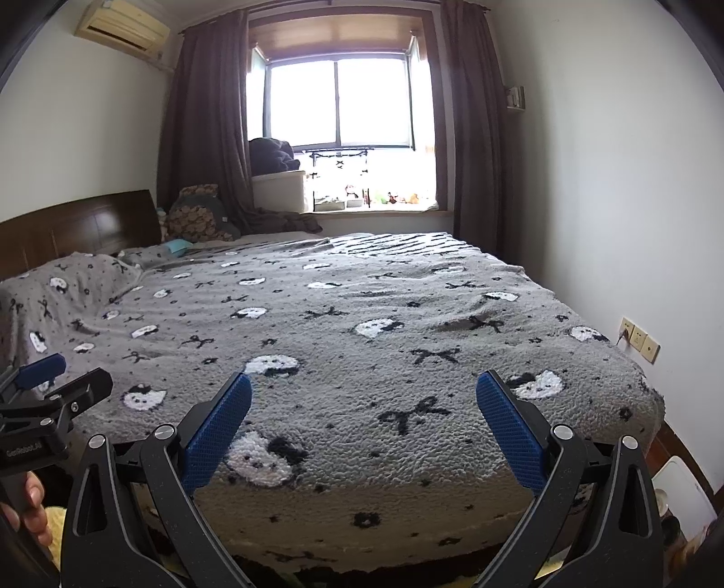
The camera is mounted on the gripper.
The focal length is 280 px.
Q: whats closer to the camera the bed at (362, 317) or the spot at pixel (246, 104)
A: The bed at (362, 317).
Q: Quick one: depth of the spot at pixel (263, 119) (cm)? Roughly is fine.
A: Approximately 218 cm.
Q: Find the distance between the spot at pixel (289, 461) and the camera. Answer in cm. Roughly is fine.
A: Approximately 26 cm.
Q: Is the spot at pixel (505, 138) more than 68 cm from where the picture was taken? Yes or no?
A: Yes.
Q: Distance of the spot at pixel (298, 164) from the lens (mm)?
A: Approximately 1993 mm.
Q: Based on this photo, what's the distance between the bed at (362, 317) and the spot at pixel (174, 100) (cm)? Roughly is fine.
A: Approximately 227 cm.
